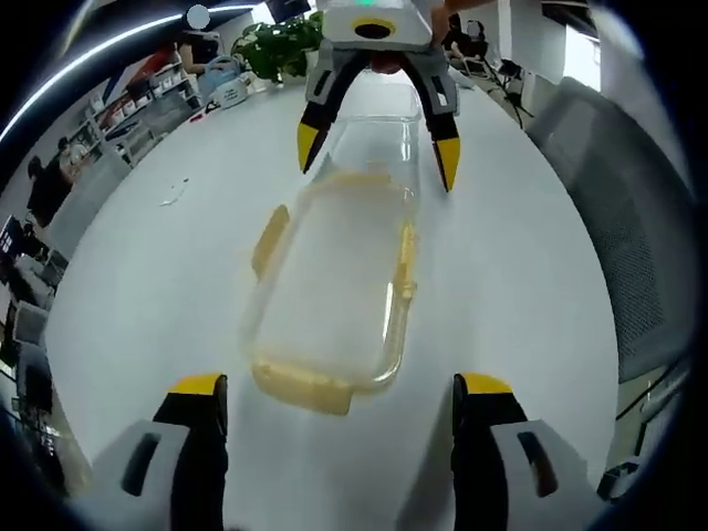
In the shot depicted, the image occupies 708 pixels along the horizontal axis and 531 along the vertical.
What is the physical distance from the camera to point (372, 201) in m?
0.208

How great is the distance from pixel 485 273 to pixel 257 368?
173 mm

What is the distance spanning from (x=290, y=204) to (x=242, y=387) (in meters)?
0.172

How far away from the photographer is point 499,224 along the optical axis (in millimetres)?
179

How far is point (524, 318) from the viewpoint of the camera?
0.132 metres

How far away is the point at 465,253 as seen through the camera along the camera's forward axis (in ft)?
0.549

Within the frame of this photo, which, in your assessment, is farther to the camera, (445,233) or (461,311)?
(445,233)

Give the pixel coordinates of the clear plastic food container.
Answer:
(337,293)

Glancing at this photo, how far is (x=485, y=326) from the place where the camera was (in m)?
0.135

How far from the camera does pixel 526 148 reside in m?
0.250

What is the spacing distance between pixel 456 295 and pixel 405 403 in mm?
80

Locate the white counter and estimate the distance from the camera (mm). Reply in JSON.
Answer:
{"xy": [166, 288], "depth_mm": 191}

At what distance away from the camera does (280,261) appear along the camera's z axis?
186mm

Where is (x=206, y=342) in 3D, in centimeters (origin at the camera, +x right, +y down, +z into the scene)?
(-11.3, 5.9, 15.5)

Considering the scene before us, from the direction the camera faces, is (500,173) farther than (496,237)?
Yes

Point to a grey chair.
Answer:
(620,221)

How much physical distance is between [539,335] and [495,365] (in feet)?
0.149

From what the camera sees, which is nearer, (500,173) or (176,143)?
(500,173)

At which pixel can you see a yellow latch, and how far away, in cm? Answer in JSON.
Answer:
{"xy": [301, 387], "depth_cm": 12.5}

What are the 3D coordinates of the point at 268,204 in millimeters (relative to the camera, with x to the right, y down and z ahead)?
(-85, -67, 231)

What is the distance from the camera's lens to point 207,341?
15.5 cm
